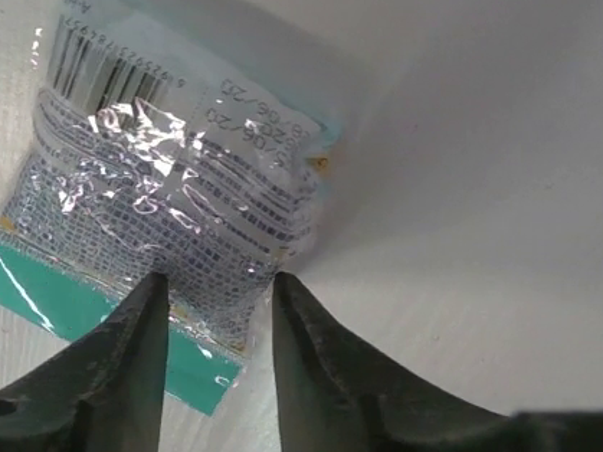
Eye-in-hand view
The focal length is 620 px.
(1) Say the depth of pixel column 592, row 61. I need it in centimeters. Answer in a sentence.
Solution: The estimated depth of pixel column 592, row 61 from the camera is 11.9 cm.
(2) How far is pixel column 426, row 192 to pixel column 254, row 242 (centimeters)? Answer in a sentence.
Solution: A string stretched from pixel column 426, row 192 to pixel column 254, row 242 would measure 3.9 cm.
(3) Q: distance between pixel column 592, row 61 and pixel column 17, row 265 (centimeters)? Answer in a sentence.
Solution: Measured in 3D, the distance from pixel column 592, row 61 to pixel column 17, row 265 is 13.9 cm.
(4) Determine whether pixel column 426, row 192 is located at a distance greater than 30 cm from the camera. Return a boolean.
Solution: false
(5) Say the depth of pixel column 254, row 242. I need it in centimeters. Answer in a sentence.
Solution: The picture puts pixel column 254, row 242 at a depth of 13.2 cm.
(6) Report the depth value at pixel column 282, row 258. I need it in centimeters. Answer in a sentence.
Solution: Along the camera's viewing axis, pixel column 282, row 258 is 13.4 cm out.
